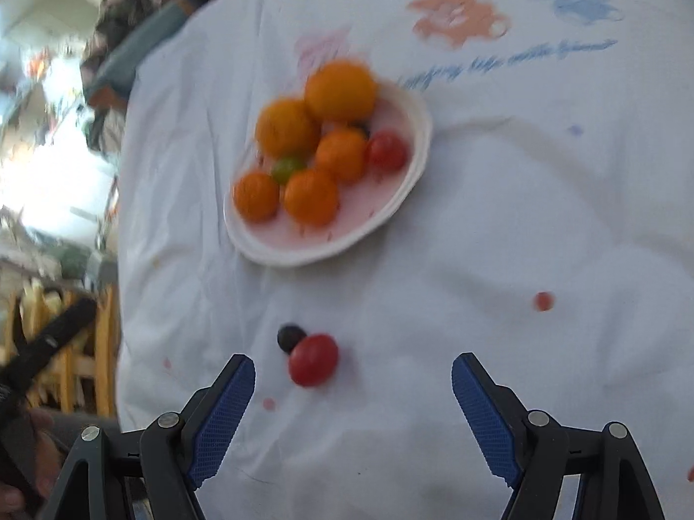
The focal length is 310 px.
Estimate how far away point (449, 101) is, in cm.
20.9
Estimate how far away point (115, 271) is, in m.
1.45
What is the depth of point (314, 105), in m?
0.22
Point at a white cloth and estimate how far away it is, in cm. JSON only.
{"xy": [597, 175], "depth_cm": 14.5}
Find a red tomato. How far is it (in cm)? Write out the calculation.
Position in the image: (314, 358)
Edges: (288, 360), (338, 360)
Span in the image = 338 - 288 = 50 px
Physical span ≈ 3.2 cm
Distance = focal length * physical span / span in the image = 310 * 3.2 / 50 = 19.8 cm
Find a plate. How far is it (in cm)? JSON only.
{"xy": [279, 242], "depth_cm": 24.7}
